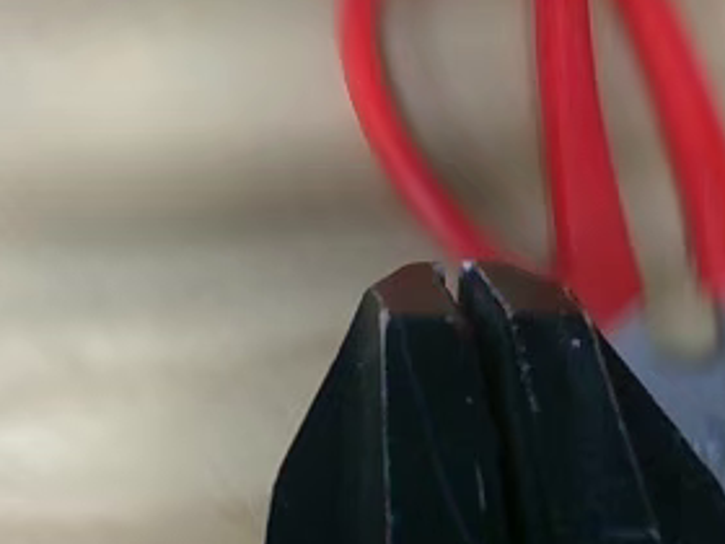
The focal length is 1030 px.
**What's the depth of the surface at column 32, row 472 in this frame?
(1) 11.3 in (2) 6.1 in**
2

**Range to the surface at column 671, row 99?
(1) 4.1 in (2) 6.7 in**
2

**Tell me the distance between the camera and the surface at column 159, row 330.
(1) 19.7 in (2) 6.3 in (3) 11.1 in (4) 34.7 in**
2

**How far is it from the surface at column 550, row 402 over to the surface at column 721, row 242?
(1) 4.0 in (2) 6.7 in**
1

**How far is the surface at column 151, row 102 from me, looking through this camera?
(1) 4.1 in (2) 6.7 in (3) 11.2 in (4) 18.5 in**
2

